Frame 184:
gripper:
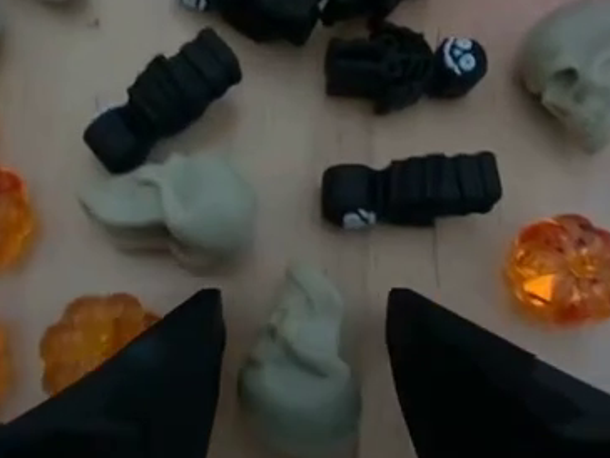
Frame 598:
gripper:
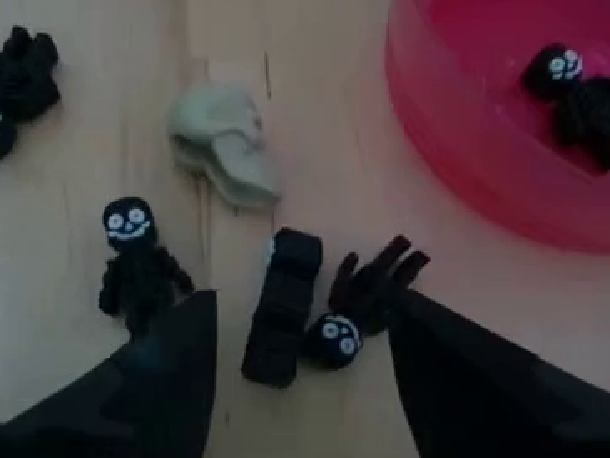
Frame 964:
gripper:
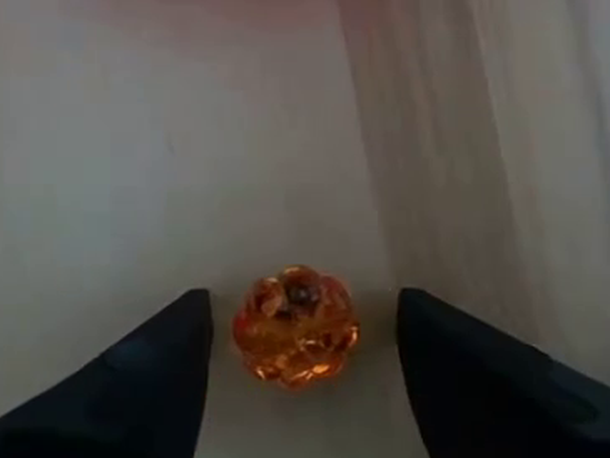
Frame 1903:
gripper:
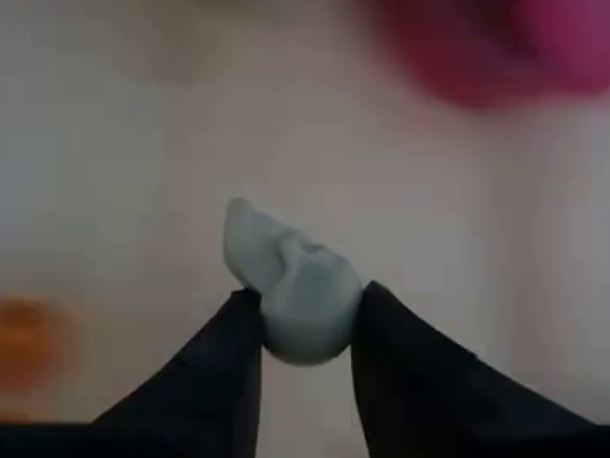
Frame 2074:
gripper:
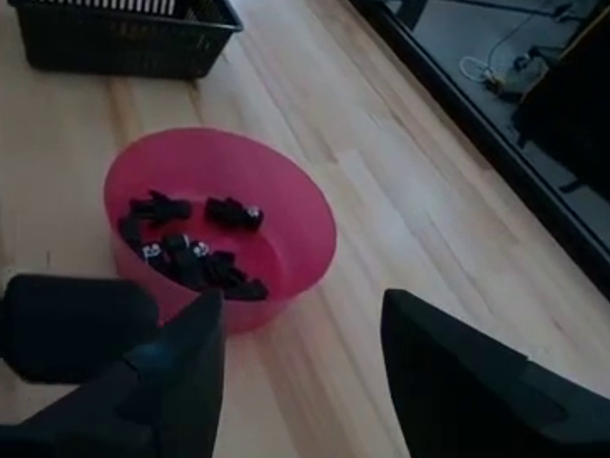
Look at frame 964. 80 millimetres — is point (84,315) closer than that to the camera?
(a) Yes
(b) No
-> b
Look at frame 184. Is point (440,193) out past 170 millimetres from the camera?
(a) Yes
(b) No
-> b
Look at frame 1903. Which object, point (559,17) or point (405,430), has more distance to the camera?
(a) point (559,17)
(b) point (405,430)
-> a
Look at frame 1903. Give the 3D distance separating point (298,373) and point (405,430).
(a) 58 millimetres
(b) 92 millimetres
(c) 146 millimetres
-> b
